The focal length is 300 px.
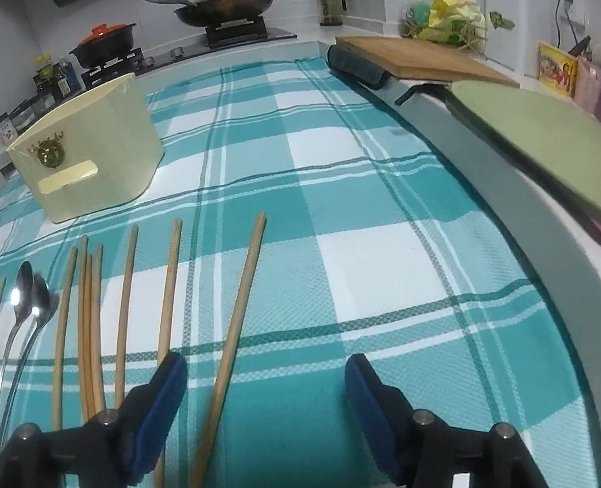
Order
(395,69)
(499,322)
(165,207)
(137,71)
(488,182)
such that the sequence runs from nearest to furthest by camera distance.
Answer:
(499,322) → (488,182) → (165,207) → (395,69) → (137,71)

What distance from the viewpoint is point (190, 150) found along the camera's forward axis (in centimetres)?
35.4

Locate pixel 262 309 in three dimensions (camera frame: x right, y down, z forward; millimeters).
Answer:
(-24, 41, 187)

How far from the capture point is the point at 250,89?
50.9 cm

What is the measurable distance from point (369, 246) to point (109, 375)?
206mm

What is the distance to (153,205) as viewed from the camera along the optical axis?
282 millimetres

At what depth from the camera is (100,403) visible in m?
0.14

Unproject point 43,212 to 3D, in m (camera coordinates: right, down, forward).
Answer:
(-0.369, -0.058, 0.319)

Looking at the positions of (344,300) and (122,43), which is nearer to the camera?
(344,300)

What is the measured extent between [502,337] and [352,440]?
0.12 m

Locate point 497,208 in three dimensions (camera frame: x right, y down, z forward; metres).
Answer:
(0.164, -0.033, 0.210)

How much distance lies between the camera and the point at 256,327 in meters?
0.18

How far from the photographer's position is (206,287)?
20.3cm

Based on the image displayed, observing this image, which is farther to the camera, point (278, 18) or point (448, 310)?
point (278, 18)

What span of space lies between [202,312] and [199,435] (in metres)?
0.08

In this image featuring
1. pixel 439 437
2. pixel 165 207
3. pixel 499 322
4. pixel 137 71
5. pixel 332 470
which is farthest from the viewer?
pixel 137 71

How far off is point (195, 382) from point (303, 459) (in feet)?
0.25

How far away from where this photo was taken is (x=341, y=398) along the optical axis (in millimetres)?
144

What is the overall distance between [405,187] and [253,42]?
669 millimetres

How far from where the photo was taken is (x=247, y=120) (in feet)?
1.31

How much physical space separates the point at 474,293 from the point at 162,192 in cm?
30.1

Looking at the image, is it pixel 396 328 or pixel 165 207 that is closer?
pixel 396 328

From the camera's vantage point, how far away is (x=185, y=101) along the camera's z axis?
1.709 ft
